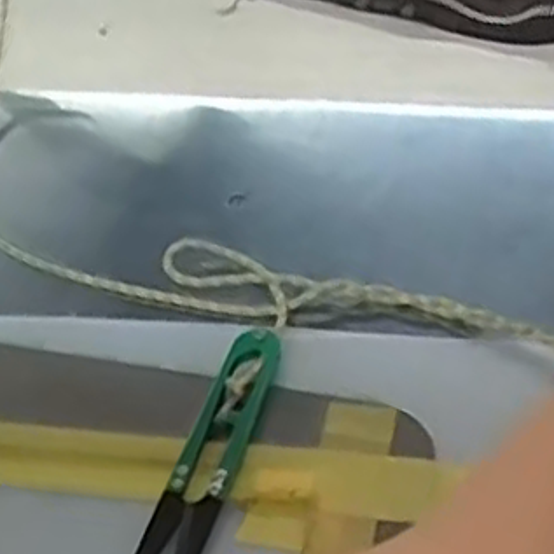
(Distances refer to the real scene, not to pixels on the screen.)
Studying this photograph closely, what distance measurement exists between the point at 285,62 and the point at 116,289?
20.1cm

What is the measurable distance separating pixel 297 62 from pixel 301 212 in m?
0.139

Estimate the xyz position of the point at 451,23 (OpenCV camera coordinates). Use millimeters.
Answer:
(93, -135, 566)

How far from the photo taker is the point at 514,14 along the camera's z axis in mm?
554

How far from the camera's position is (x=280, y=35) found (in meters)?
0.595

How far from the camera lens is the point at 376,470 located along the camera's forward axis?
0.359 meters

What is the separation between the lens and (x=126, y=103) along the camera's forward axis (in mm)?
505

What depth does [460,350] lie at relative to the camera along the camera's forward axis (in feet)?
1.296

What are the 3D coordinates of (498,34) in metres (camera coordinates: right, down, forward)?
(0.116, -0.127, 0.552)

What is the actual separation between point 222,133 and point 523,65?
0.165 m

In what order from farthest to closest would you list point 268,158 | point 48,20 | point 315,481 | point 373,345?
point 48,20
point 268,158
point 373,345
point 315,481

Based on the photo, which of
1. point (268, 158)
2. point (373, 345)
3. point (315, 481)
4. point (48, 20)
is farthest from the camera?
point (48, 20)

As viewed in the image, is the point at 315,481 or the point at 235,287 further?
the point at 235,287

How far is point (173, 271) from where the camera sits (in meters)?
0.439

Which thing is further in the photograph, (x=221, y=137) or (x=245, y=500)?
(x=221, y=137)

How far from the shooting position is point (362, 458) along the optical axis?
1.190 ft

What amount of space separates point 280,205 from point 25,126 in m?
0.126

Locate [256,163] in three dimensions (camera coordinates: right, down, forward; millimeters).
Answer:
(-9, -50, 480)

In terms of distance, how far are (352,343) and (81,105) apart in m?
0.190

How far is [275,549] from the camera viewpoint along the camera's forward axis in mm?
349

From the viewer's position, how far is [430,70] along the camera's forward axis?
557mm

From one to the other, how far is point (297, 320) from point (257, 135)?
105 mm

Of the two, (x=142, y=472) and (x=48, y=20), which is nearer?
(x=142, y=472)
